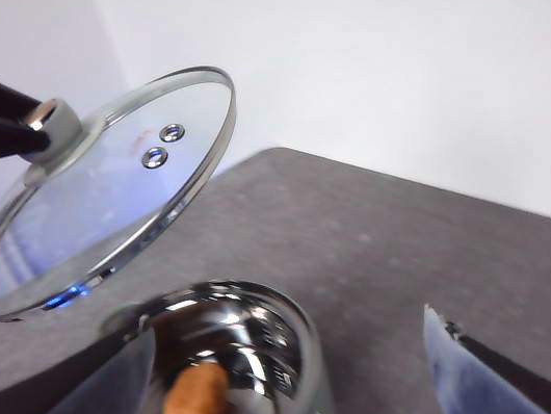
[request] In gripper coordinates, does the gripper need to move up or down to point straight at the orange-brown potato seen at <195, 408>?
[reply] Down
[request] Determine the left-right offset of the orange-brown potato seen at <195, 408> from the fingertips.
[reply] Left 0.089 metres
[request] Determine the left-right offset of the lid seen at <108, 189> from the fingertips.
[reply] Left 0.109 metres
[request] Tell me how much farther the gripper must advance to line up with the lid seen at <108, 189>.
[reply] ~0.158 metres
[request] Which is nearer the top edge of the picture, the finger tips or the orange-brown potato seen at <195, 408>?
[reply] The finger tips
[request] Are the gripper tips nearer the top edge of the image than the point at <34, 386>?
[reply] Yes
